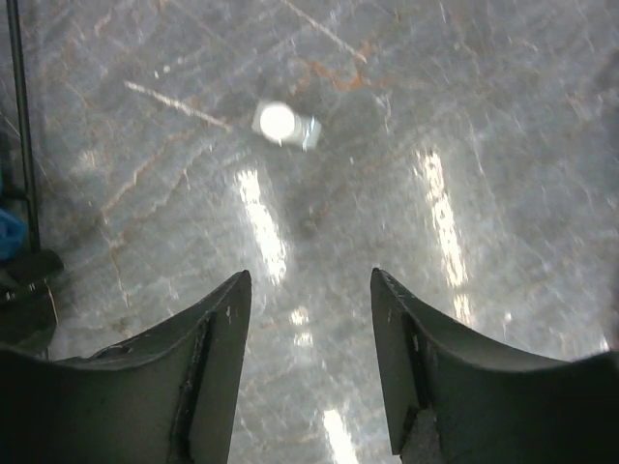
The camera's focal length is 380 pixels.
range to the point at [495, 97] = 0.220 meters
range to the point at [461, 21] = 0.211 meters
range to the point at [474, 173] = 0.231 meters
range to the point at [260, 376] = 0.267 meters
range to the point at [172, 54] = 0.220 meters
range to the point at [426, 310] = 0.103 meters
